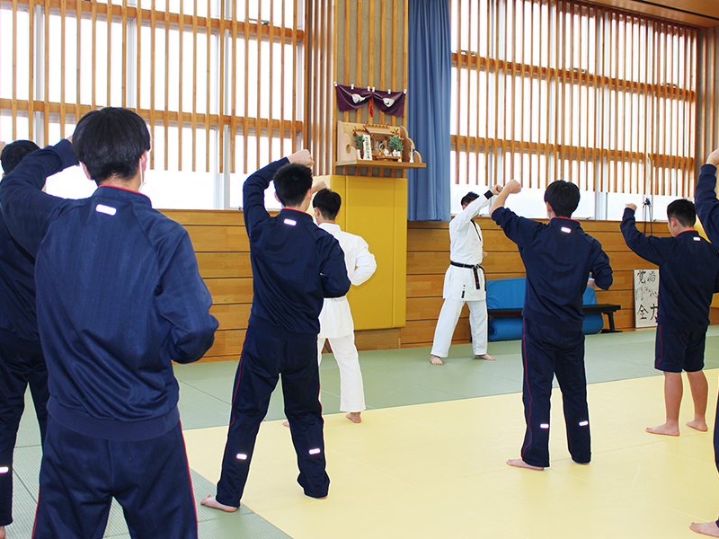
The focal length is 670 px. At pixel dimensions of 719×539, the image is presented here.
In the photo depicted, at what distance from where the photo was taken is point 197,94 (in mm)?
6772

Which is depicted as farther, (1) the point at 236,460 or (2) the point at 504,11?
(2) the point at 504,11

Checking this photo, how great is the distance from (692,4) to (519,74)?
2.65 metres

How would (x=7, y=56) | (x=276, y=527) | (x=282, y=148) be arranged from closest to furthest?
(x=276, y=527) → (x=7, y=56) → (x=282, y=148)

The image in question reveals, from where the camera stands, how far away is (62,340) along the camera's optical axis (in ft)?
5.00

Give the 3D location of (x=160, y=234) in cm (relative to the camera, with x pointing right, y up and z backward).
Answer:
(-45, 8, -151)

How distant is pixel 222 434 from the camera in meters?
4.07

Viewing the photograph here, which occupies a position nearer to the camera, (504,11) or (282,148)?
(282,148)

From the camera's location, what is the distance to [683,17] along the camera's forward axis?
9700mm

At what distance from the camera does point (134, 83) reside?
6.50 m

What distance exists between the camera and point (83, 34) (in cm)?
632

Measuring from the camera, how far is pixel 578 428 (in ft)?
11.8

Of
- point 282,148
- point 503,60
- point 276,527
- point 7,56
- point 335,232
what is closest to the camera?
point 276,527

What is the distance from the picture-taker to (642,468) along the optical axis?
3.57 meters

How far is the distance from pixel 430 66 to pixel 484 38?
134cm

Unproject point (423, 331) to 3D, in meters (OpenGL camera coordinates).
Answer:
(0.76, -0.74, -7.93)

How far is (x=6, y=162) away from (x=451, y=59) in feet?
21.3

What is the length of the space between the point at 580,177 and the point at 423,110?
2934 mm

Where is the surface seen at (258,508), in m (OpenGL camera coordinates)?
(-0.45, -1.05, -2.97)

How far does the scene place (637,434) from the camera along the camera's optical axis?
4.21m

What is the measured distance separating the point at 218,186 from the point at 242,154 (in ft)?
1.38

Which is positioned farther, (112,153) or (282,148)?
(282,148)

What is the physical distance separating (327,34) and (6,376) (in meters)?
5.48
